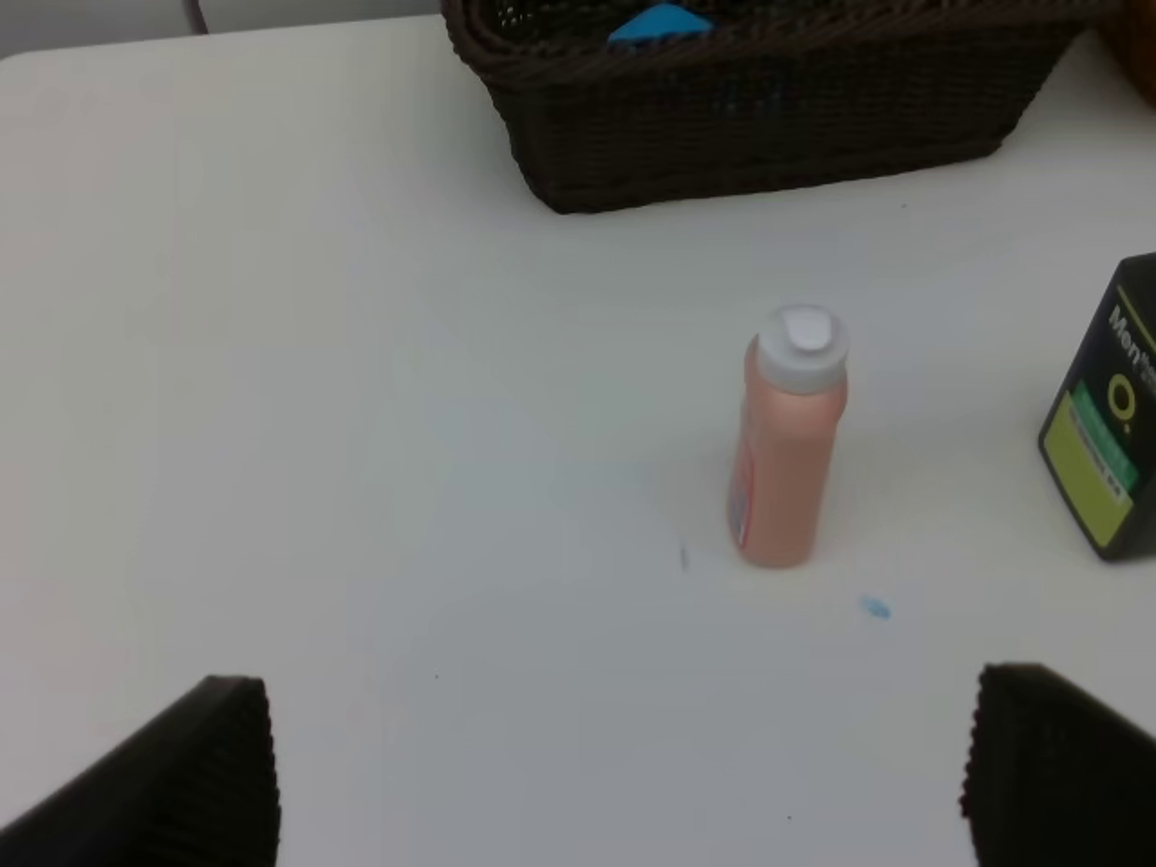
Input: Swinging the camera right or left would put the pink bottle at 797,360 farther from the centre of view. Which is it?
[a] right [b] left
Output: [b] left
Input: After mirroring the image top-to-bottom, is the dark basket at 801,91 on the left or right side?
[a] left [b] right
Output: [b] right
